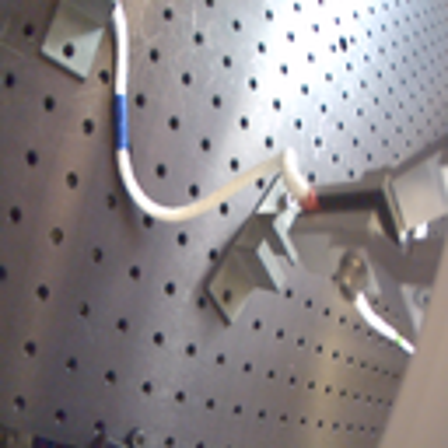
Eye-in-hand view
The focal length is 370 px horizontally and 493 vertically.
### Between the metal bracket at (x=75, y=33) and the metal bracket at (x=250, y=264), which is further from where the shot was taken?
metal bracket at (x=250, y=264)

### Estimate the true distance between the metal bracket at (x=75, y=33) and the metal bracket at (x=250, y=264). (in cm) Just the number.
15.4

